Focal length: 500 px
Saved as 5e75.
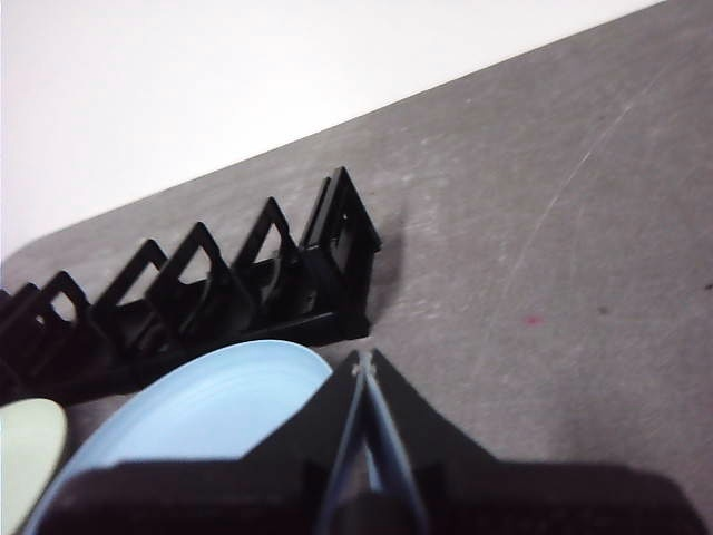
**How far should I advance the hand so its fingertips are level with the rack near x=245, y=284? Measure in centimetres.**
The rack near x=245, y=284 is 19.9 centimeters ahead.

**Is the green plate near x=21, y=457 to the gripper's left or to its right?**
Left, I think.

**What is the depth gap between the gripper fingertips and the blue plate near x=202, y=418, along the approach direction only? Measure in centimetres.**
Still 16.8 centimeters.

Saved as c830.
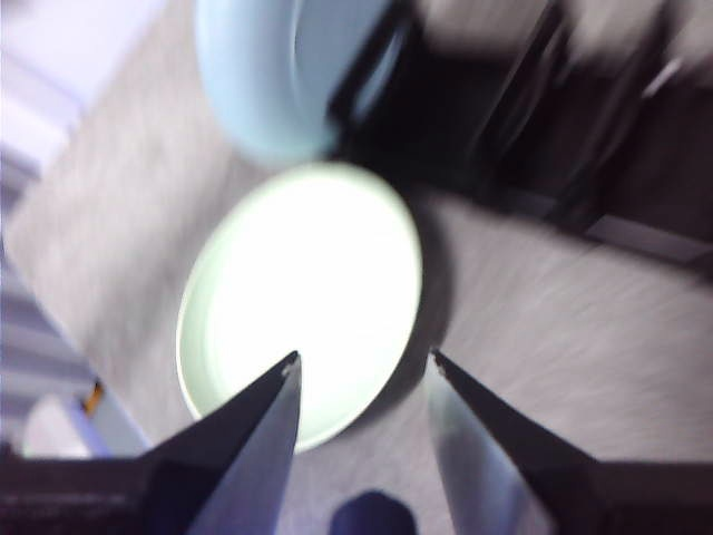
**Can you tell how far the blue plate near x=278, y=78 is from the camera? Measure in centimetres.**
It's roughly 27.8 centimeters from the lens.

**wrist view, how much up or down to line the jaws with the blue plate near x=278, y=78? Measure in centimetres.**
Moving 6.8 centimeters up aligns it.

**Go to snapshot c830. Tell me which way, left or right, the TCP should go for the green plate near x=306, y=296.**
For the green plate near x=306, y=296, it's left.

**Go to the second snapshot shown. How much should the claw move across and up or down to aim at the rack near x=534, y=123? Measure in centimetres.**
The offset is 10.2 centimeters to the right and 4.3 centimeters up.

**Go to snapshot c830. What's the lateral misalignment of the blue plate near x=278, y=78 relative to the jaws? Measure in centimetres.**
Something like 4.7 centimeters to the left.

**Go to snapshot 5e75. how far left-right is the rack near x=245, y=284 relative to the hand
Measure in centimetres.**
8.1 centimeters to the left, approximately.

